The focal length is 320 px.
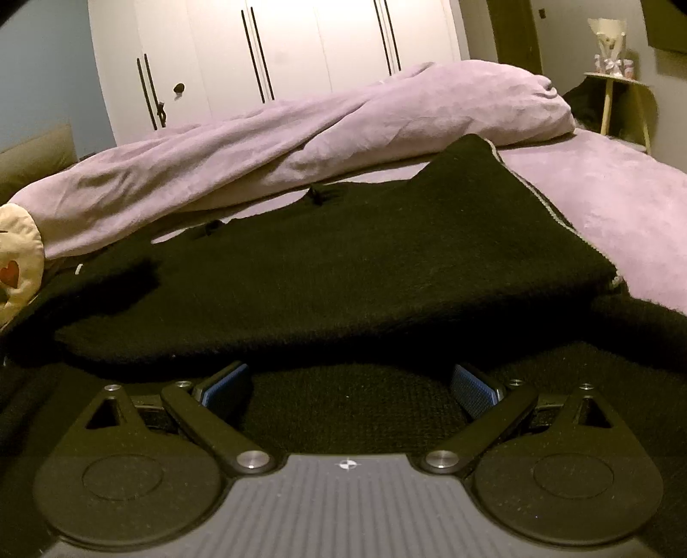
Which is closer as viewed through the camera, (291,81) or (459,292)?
(459,292)

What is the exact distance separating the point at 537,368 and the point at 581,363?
26mm

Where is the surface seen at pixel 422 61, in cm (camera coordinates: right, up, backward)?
(44.5, 137.8, -150.7)

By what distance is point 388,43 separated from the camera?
1.447m

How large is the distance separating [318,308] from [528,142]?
0.496m

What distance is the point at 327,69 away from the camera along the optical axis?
1.547 metres

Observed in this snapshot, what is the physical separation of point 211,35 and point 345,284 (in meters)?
2.126

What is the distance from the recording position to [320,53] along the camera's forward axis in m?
1.485

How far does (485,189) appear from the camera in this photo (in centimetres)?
21.6

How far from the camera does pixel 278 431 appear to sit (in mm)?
116

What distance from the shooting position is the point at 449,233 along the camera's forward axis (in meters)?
0.209

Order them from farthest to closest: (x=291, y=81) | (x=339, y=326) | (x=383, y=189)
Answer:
(x=291, y=81) > (x=383, y=189) > (x=339, y=326)

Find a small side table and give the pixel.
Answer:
(607,107)

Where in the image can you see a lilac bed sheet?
(623, 206)

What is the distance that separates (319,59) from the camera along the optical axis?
150.6 cm

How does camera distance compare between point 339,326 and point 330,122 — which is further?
point 330,122

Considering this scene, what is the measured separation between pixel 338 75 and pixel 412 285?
6.252 feet

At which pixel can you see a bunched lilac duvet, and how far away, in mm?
(301, 129), 451 mm

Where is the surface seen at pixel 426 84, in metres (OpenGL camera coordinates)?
(0.128, 0.341, -0.434)

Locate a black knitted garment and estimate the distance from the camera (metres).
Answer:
(344,258), 0.204 metres

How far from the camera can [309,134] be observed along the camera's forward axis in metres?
0.442
